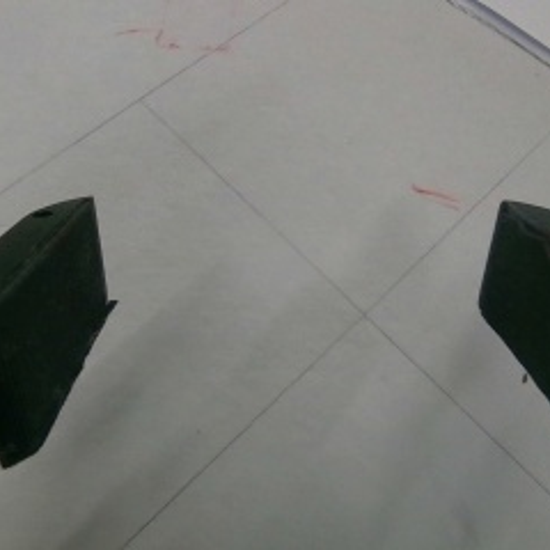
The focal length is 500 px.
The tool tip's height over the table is 2cm.
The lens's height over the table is 12cm.
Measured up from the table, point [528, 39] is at 0cm.
